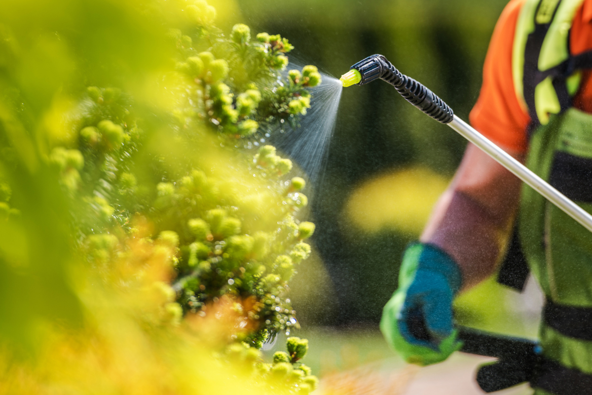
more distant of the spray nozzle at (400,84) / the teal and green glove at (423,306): the teal and green glove
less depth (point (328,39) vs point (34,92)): point (34,92)
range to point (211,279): 0.463 m
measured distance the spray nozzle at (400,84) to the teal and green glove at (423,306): 0.325 m
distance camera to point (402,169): 0.633 m
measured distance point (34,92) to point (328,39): 0.401 m
